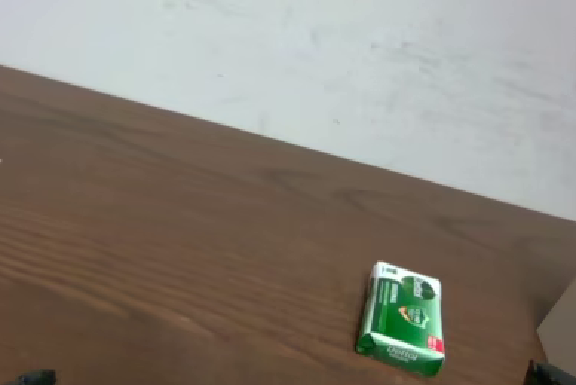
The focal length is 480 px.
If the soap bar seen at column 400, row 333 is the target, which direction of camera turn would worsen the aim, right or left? left
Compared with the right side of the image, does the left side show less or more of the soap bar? less
